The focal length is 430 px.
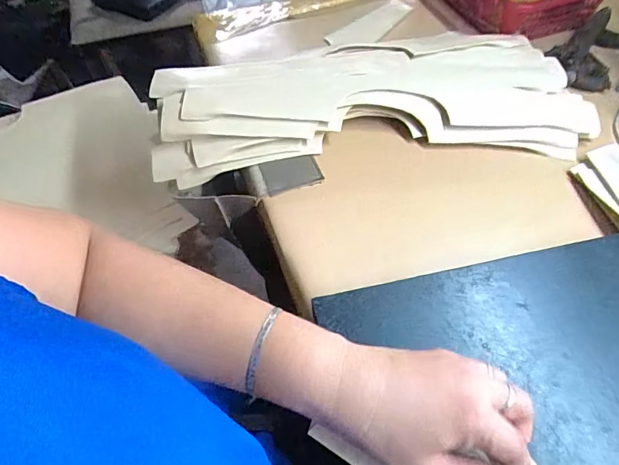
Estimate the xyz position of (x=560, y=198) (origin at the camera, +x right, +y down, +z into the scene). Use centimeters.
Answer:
(25.4, -3.5, 43.6)

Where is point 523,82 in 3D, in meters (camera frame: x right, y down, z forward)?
(0.251, -0.176, 0.503)

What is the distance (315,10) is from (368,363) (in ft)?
1.920

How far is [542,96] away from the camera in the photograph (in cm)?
49.0

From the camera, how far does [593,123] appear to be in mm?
472

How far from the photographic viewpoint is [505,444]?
0.241 m

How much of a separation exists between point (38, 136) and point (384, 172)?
537 millimetres

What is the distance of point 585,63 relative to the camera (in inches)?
21.61

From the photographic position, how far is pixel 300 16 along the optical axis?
0.659m

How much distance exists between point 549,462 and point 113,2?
146.4 centimetres

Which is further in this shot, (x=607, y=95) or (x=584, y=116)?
(x=607, y=95)

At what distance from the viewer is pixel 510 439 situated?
0.245 metres

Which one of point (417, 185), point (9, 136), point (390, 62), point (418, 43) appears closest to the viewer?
point (417, 185)

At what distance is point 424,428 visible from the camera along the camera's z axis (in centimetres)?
23.6

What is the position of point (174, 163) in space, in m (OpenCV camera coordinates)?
(-0.146, -0.074, 0.465)

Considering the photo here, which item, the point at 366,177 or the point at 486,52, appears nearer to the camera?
the point at 366,177

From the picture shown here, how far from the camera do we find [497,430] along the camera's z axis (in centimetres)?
23.8

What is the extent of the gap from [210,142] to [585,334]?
1.266 feet

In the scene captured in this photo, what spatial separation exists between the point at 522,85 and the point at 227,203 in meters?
0.366

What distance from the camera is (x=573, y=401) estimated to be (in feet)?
0.991

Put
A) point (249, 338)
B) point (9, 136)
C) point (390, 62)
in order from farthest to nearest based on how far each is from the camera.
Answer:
point (9, 136)
point (390, 62)
point (249, 338)

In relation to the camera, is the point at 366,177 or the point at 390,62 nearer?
the point at 366,177

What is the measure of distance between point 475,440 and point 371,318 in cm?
12.3
